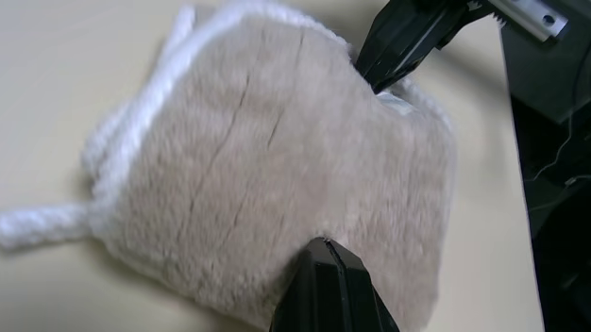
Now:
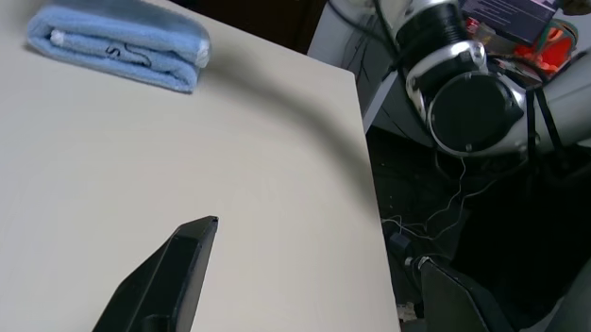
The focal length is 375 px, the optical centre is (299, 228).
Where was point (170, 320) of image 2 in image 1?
on the gripper
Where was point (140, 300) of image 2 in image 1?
on the gripper
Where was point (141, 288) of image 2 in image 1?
on the gripper
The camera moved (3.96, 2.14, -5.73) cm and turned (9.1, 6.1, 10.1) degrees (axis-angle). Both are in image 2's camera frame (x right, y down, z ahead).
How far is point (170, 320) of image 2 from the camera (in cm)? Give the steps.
Same point in image 1: it moves with the camera, so can't triangulate
Depth by eye: about 7.5 cm
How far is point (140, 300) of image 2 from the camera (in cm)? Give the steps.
Same point in image 1: it moves with the camera, so can't triangulate
Depth by eye: about 7.8 cm
